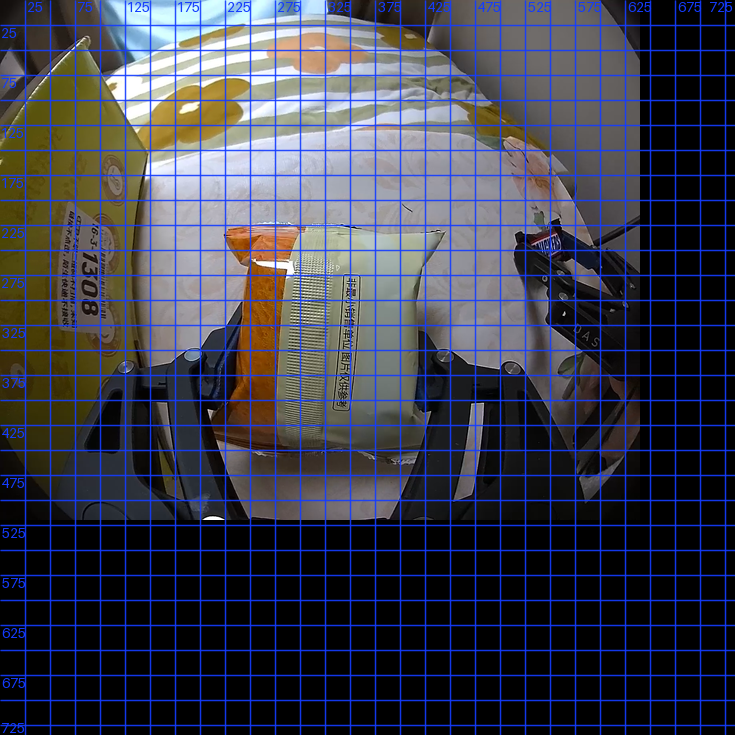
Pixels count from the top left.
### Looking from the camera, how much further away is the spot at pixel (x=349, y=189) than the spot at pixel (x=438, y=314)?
About 2.9 centimeters.

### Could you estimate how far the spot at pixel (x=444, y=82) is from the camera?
About 51.8 centimeters.

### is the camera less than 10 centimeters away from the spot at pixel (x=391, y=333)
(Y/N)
Y.

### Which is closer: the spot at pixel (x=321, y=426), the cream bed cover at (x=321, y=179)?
The spot at pixel (x=321, y=426).

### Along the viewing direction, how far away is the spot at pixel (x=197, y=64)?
About 52.5 centimeters.

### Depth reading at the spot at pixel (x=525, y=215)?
About 16.2 centimeters.

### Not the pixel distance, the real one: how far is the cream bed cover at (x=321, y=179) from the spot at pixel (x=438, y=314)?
About 11.4 centimeters.

